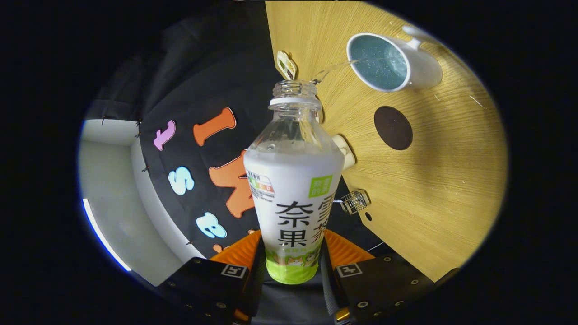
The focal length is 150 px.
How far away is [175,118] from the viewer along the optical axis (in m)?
0.712

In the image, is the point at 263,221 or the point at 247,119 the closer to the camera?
the point at 263,221

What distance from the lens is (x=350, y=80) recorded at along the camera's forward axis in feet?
0.774

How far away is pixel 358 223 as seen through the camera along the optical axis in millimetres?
767

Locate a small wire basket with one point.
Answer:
[355,201]

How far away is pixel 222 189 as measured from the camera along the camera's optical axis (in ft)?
2.490

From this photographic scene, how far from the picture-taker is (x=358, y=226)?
77.0cm

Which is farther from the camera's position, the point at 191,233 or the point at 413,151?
the point at 191,233

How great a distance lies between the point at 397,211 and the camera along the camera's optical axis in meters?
0.319

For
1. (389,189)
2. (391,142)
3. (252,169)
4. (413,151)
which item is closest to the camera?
(252,169)

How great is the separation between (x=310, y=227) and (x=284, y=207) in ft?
0.086

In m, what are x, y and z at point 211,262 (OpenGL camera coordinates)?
(-0.052, -0.071, -0.065)

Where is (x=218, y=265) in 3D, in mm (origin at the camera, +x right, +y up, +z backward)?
(-47, -71, -65)

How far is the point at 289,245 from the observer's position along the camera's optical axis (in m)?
0.090

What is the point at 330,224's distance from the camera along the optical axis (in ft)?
2.530

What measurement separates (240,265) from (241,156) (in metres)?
0.714

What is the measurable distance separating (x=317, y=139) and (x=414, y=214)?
0.353 metres

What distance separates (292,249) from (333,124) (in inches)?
17.64

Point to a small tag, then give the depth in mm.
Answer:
[286, 64], 433 mm
